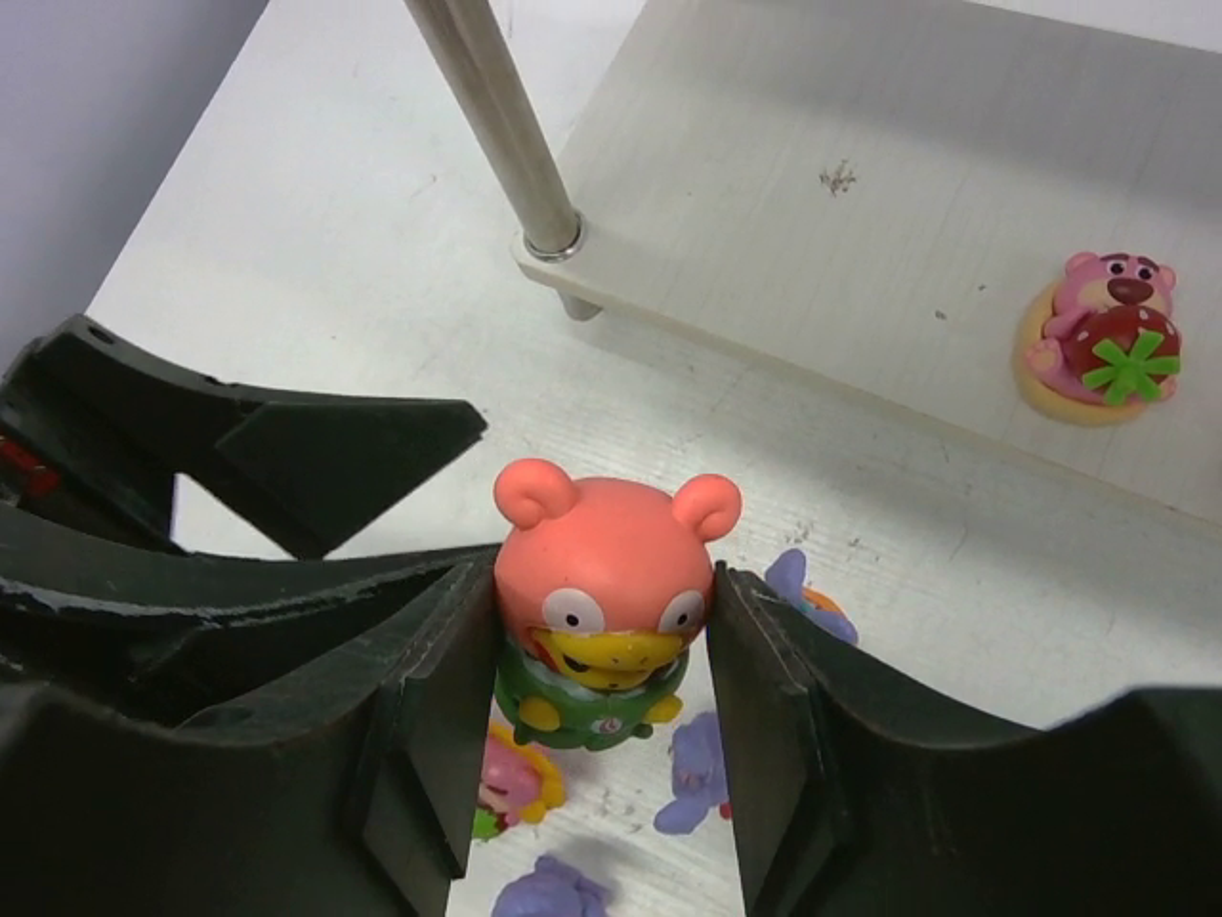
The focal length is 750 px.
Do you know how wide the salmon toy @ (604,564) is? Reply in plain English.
The real width of the salmon toy @ (604,564) is roughly 3.7 cm.
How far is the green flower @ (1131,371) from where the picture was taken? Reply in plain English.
From the viewpoint of this photo, the green flower @ (1131,371) is 23.4 cm away.
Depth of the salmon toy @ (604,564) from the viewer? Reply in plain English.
From the viewpoint of this photo, the salmon toy @ (604,564) is 12.4 cm away.
